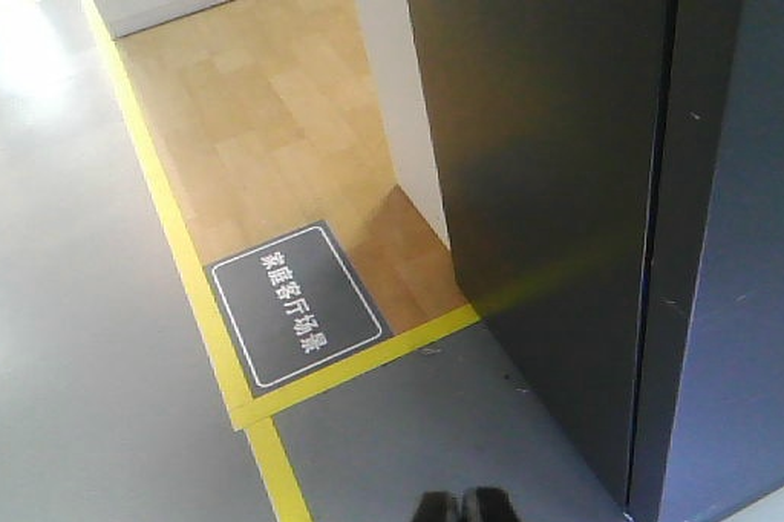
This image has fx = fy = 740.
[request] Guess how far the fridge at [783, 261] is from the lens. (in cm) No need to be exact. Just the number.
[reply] 71
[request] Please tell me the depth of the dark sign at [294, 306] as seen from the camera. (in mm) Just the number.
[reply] 1507
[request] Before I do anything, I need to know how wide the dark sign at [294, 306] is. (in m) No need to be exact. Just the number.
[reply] 0.27
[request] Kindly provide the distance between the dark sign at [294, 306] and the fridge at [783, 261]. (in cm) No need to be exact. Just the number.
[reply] 102
